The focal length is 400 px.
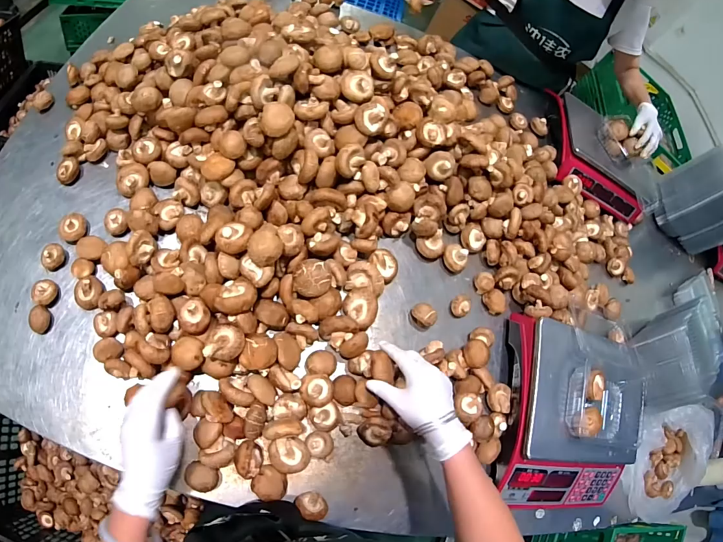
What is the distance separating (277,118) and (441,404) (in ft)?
1.432

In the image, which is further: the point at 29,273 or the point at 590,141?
the point at 590,141

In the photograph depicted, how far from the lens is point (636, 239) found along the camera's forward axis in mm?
1004

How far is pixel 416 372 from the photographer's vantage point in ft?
1.551

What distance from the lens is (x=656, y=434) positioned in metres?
0.631

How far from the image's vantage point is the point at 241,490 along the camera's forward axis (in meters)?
0.469

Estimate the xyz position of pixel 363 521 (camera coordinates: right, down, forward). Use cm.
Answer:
(0.5, 36.0, 49.4)

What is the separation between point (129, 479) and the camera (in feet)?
1.086

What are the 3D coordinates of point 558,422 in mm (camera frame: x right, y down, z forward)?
(303, 230, 527)

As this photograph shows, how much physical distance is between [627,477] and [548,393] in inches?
16.34

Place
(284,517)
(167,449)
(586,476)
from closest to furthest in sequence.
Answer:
1. (167,449)
2. (284,517)
3. (586,476)

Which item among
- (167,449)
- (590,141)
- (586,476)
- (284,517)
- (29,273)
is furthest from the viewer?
(590,141)

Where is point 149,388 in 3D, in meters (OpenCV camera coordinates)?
(-0.232, 0.130, 0.383)

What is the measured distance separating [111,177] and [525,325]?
0.727 metres

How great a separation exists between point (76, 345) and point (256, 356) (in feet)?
0.924

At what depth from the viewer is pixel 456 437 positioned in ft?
1.396

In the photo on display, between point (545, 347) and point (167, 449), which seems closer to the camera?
point (167, 449)

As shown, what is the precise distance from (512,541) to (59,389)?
2.065 ft

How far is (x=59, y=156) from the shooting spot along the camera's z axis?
535 millimetres

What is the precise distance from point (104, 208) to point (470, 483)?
657mm

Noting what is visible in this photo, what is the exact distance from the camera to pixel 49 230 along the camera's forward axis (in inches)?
19.58

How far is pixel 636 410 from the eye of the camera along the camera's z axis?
57.7 centimetres

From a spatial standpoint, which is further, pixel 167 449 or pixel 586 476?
pixel 586 476
